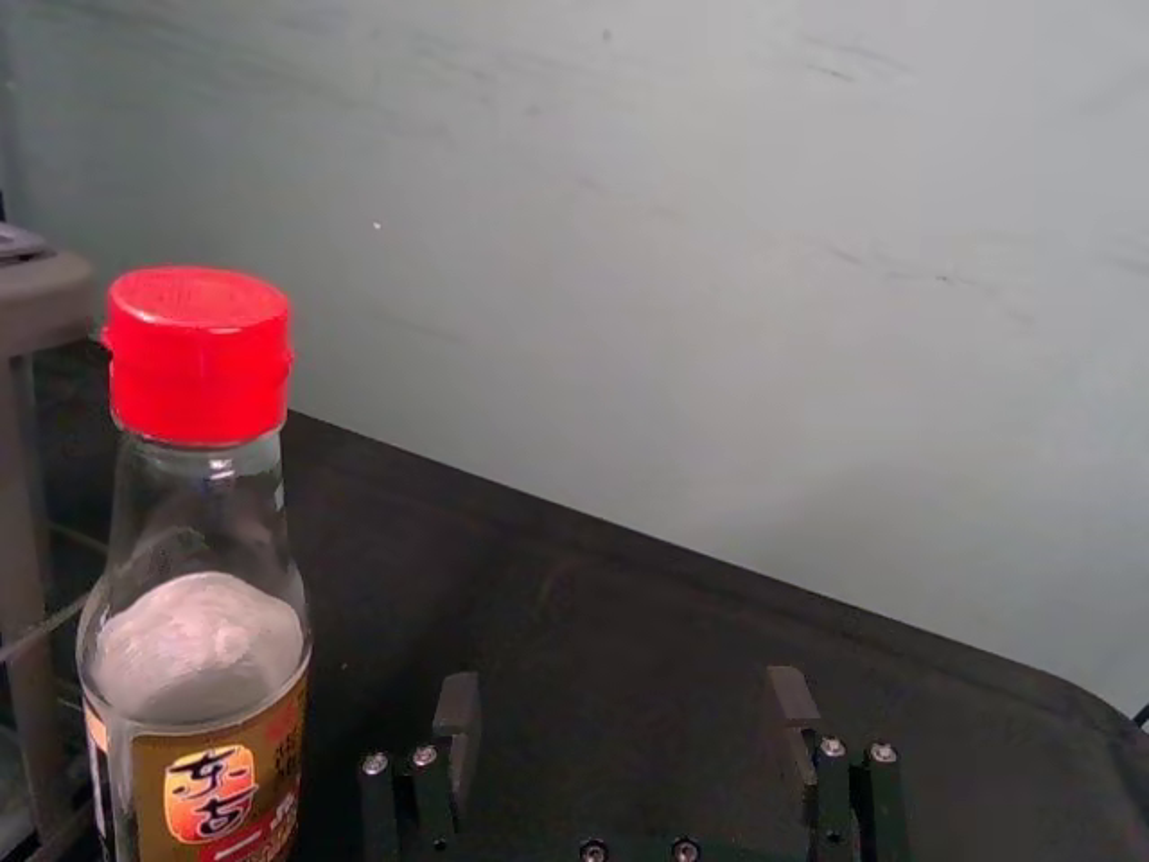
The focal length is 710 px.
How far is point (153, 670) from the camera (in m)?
0.147
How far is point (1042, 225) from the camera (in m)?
0.551
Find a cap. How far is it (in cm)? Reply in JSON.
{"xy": [198, 336], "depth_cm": 11.8}
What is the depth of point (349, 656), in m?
0.278
